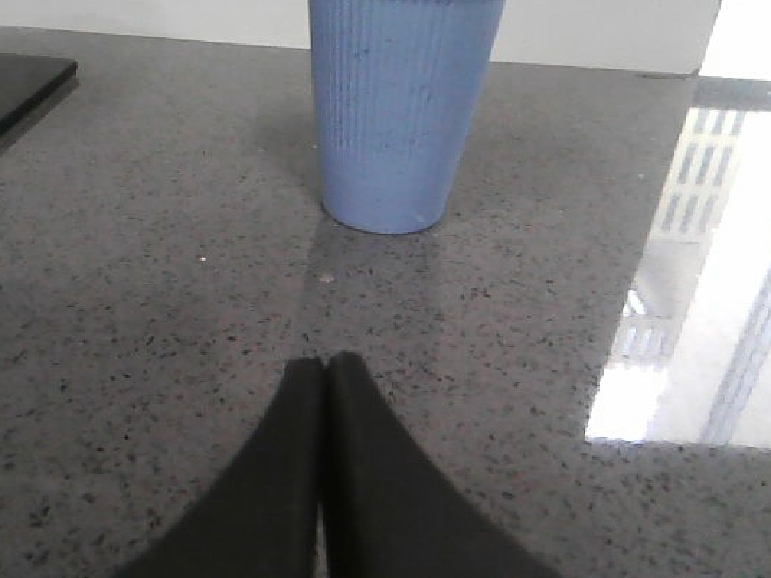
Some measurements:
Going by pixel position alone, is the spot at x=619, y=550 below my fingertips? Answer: Yes.
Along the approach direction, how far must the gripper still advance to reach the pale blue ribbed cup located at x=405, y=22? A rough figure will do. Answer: Around 0.16 meters forward.
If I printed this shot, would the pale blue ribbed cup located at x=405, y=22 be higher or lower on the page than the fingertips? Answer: In the shot, the pale blue ribbed cup located at x=405, y=22 appears higher than the fingertips.
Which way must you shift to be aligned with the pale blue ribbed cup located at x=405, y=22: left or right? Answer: Right, as far as I can tell.
